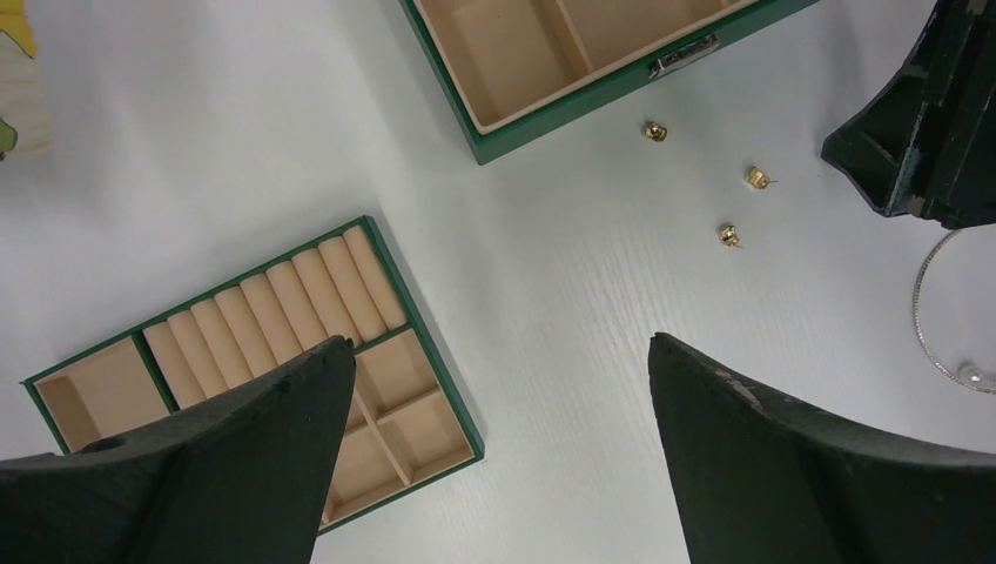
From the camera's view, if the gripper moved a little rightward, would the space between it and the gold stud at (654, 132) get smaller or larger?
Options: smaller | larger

smaller

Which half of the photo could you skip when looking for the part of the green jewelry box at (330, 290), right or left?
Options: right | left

right

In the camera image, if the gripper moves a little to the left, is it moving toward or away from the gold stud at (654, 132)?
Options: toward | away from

away from

